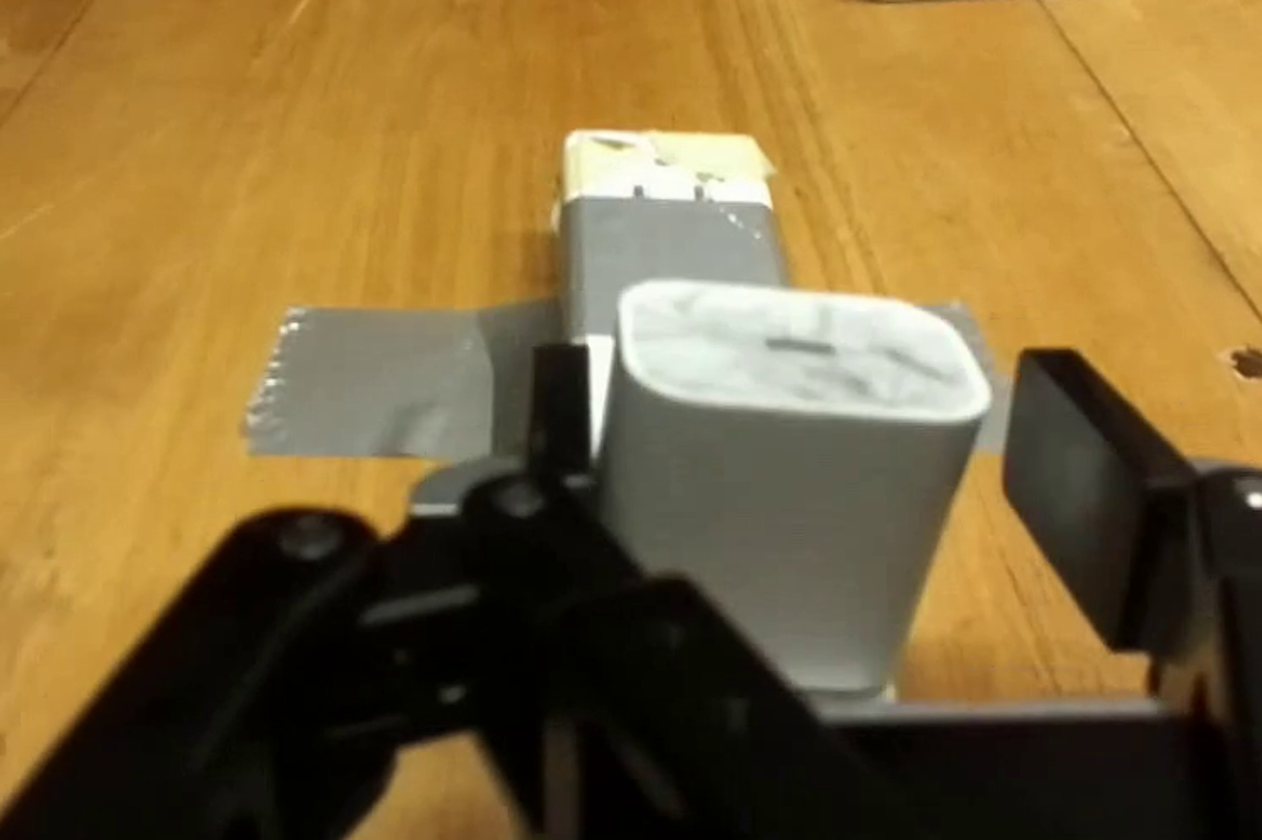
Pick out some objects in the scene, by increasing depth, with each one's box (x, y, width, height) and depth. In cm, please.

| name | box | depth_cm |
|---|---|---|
| white rectangular block | [599, 281, 392, 414] | 14.0 |
| gray tape | [558, 198, 230, 140] | 24.2 |
| gray tape | [244, 301, 766, 160] | 25.6 |

